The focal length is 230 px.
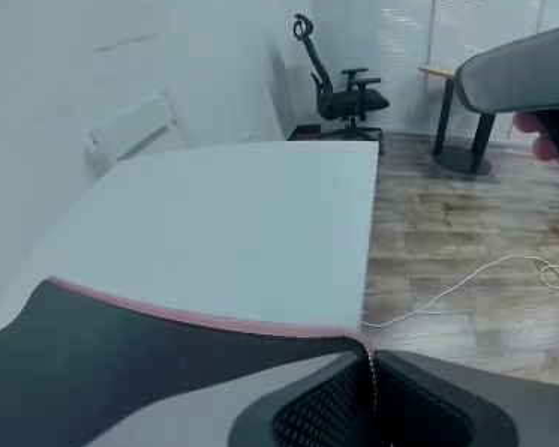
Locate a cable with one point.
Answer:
(502,258)

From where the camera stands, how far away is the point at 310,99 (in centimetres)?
204.3

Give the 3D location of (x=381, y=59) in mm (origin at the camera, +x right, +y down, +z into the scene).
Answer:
(792, -1515, 1683)

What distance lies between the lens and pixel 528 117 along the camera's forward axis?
0.064 meters

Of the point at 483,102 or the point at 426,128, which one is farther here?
the point at 426,128

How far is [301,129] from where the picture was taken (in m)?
2.218

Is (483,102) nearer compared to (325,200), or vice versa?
(483,102)

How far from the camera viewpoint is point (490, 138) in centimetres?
163.3

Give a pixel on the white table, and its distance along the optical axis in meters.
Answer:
(224, 227), 0.234 meters

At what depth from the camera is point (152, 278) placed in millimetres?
210

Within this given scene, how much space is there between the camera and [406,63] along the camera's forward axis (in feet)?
5.329

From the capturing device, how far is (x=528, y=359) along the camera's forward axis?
1.363ft

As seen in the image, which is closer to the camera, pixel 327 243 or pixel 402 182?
pixel 327 243

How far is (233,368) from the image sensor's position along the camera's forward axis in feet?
0.436

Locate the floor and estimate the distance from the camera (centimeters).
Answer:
(477,203), 107.1 centimeters

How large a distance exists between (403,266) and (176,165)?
951 millimetres

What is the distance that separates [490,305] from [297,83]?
7.373 feet

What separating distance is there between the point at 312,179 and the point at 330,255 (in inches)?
4.59

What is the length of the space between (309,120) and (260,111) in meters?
0.756

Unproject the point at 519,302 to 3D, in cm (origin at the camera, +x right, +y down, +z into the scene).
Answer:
(101.7, 33.6, 58.0)
